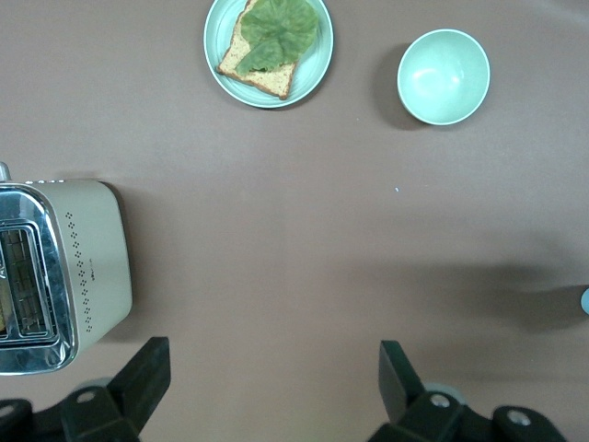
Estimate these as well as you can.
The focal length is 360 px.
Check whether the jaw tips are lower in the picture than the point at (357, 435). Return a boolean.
False
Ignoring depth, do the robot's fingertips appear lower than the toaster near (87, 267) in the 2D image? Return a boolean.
True
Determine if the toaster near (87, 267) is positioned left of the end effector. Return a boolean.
True
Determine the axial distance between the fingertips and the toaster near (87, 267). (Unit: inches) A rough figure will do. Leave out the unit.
13
